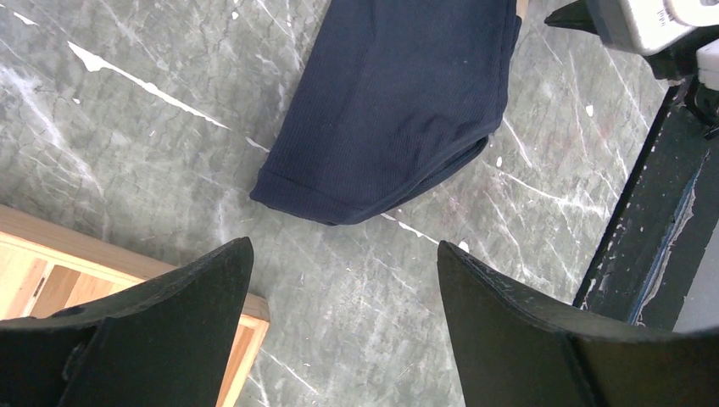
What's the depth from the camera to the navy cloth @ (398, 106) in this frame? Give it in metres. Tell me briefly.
0.272 m, roughly.

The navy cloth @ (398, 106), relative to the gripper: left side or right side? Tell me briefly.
Right!

